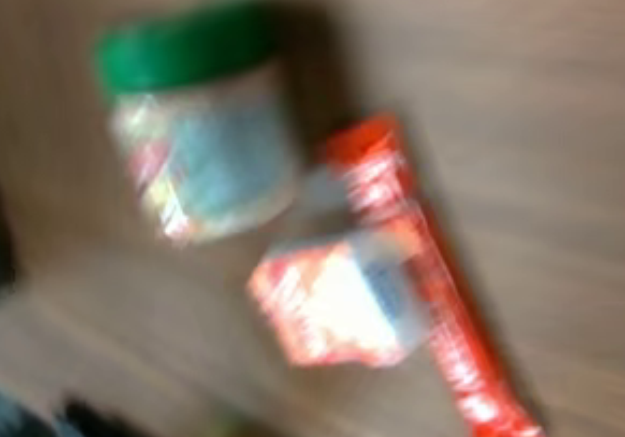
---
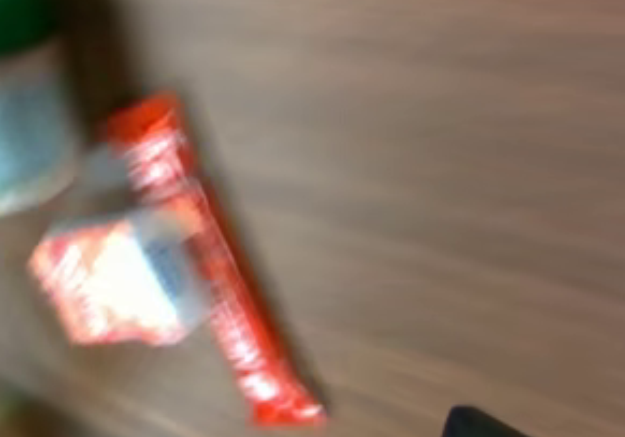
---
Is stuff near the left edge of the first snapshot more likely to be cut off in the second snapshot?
yes
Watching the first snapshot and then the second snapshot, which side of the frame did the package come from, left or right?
right
